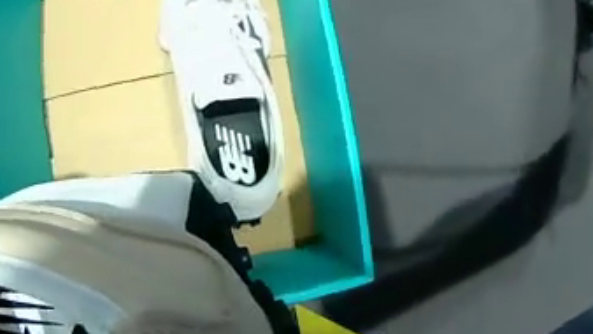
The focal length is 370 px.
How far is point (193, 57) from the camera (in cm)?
28.7
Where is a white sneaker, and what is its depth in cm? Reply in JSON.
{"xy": [213, 20], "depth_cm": 29.9}
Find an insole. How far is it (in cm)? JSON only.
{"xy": [232, 129], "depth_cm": 34.7}
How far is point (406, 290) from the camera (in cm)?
43.2
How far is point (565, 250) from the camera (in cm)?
48.3
